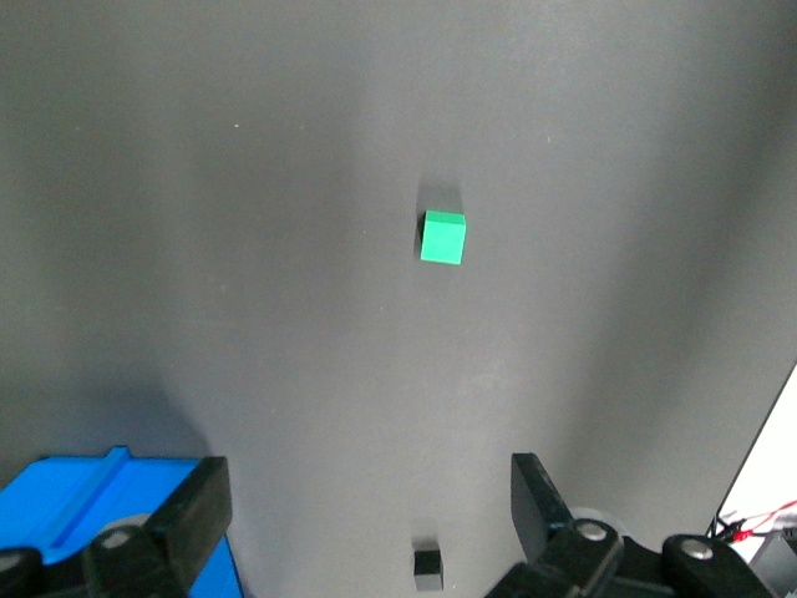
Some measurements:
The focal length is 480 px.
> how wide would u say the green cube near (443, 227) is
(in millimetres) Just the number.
36
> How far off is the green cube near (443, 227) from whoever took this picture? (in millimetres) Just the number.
418
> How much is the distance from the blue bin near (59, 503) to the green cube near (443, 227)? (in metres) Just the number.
0.515
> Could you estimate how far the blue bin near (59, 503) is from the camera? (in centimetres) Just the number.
52.7
